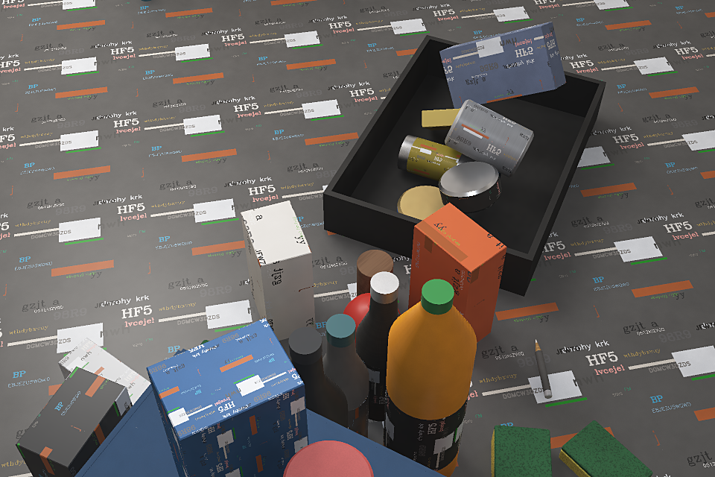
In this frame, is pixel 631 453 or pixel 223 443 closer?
pixel 223 443

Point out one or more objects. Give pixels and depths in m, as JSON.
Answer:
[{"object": "box", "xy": [73, 424], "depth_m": 0.909}]

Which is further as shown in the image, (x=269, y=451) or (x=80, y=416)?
(x=80, y=416)

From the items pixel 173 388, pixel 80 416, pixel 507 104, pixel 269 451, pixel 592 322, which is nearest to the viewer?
pixel 173 388

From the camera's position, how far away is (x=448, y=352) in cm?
87.2

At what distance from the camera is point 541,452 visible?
1045 mm

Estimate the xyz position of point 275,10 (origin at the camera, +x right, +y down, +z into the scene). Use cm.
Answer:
(-15.0, -42.0, 168.2)

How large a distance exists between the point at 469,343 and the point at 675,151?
0.709m

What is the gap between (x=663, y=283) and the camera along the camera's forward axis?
125.6cm

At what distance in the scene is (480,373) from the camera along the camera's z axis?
45.61 inches

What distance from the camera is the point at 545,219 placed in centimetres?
123.3

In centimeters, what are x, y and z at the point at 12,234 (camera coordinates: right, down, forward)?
(-49.5, -0.6, 131.2)

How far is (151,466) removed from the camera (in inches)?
29.59

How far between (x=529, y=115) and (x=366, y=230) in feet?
1.259

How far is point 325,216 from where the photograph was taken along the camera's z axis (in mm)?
1297

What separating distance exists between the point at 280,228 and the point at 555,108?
0.600m

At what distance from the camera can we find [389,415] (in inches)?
38.48

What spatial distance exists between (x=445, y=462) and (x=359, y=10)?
3.101ft
